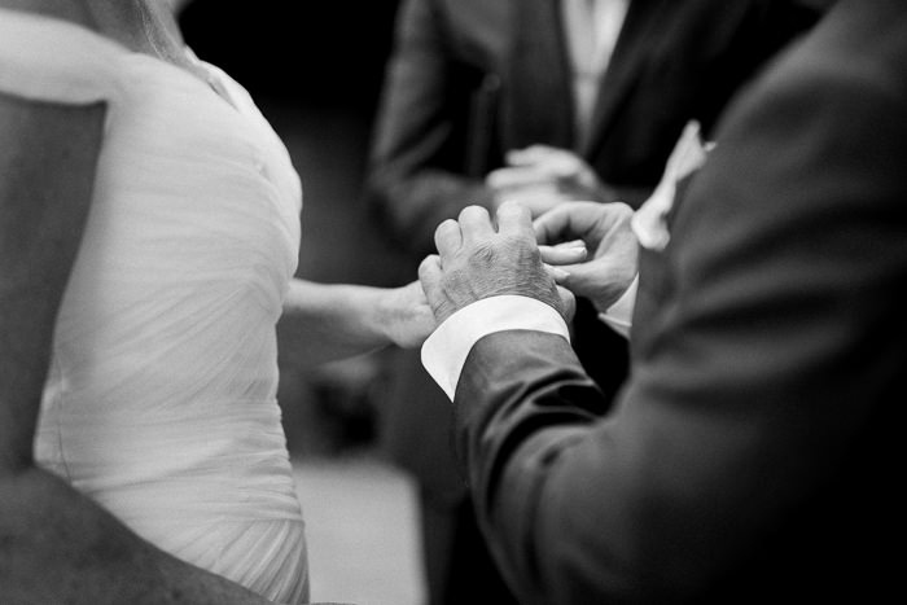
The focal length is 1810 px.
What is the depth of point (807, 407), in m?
0.893
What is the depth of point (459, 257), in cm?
114.3
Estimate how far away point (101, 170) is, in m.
1.048
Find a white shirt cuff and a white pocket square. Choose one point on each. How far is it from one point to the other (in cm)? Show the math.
White shirt cuff: pixel (478, 327), depth ≈ 107.5 cm
White pocket square: pixel (667, 188), depth ≈ 139.6 cm
Offset across the image ≈ 18.2 cm
Depth offset = 139.6 − 107.5 = 32.1 cm
Straight-line distance = √(offset across the image² + depth offset²) = √(18.2² + 32.1²) = 36.9 cm
